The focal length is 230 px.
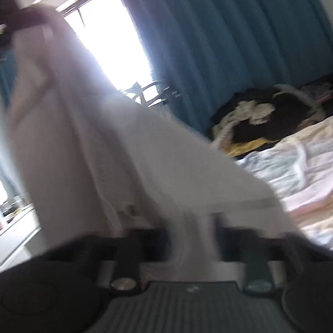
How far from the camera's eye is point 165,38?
1543mm

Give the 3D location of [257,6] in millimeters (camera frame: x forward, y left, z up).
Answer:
(1380, -679, 1269)

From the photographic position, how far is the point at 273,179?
0.60 m

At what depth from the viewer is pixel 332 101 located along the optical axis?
1276mm

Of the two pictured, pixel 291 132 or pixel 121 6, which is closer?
pixel 291 132

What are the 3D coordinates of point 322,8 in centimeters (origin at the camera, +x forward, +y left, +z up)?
(129.9, -131.5, 139.4)

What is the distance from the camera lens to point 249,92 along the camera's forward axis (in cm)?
161.5

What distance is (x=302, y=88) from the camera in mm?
1527

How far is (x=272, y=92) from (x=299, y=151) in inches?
38.25

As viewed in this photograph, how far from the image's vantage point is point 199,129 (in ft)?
5.64

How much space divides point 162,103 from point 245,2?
109.3 cm

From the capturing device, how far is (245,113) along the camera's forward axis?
1438 millimetres

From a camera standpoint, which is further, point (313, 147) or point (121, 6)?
point (121, 6)

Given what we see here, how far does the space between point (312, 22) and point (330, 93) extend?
0.67m

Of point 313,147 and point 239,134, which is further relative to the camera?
point 239,134

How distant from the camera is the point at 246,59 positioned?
1.55m

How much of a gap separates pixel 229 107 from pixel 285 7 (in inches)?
40.65
